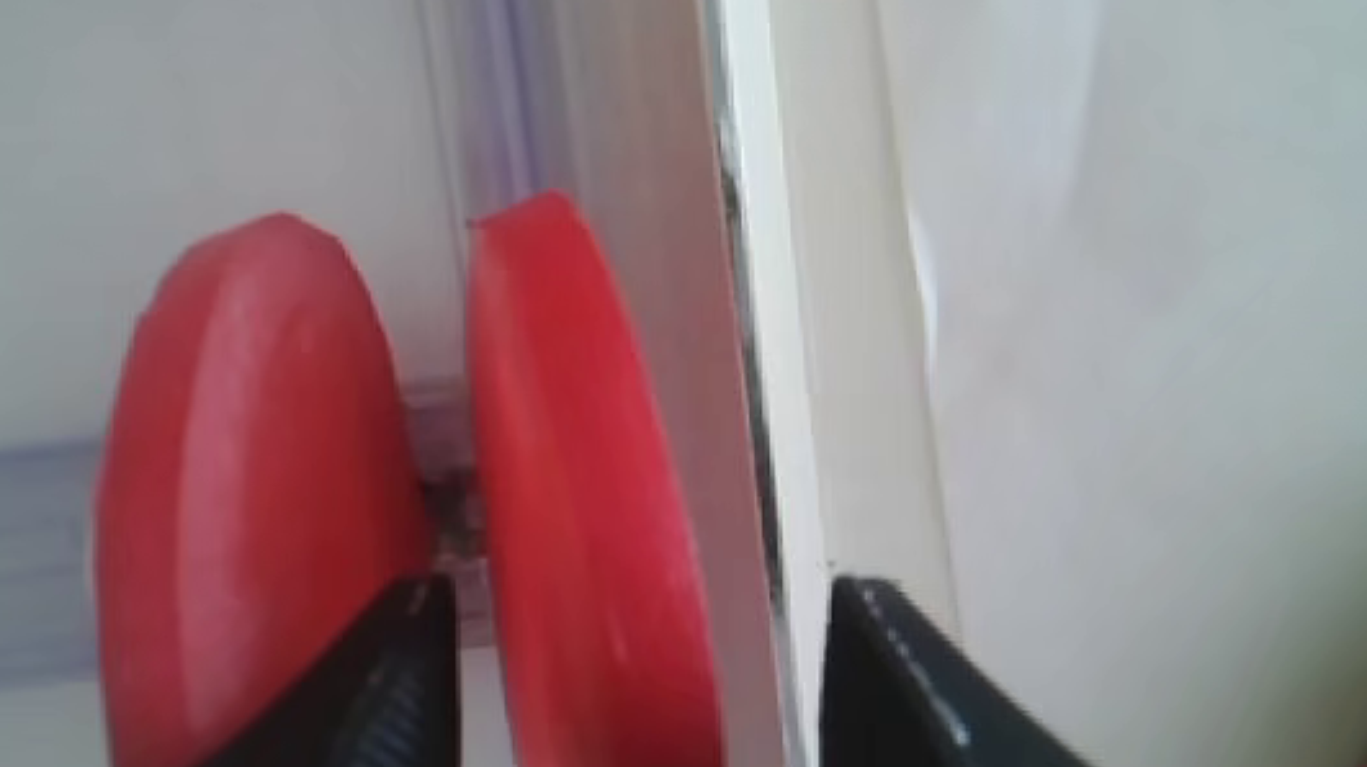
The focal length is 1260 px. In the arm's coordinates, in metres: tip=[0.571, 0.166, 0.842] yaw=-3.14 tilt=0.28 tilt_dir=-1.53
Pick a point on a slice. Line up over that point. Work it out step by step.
Slice: at (261, 508)
Where the gripper would land: (644, 628)
Offset right in the image ≈ -0.031 m
Offset up in the image ≈ 0.016 m
Image right, in the arm's axes = (cos(yaw), sin(yaw)) = (cos(-3.14), sin(-3.14)) = (-1.000, -0.002)
Image up, in the arm's axes = (-sin(yaw), cos(yaw)) = (0.002, -1.000)
Move = offset right × image right + offset up × image up = -0.031 × (-1.000, -0.002) + 0.016 × (0.002, -1.000) = (0.031, -0.016) m
New position = tip + move = (0.571, 0.166) + (0.031, -0.016) = (0.602, 0.150) m
Distance to move = √(0.031² + (-0.016)²) = 0.035 m
Lined up already (within 0.02 m)? 0.035 ≥ 0.02, so no
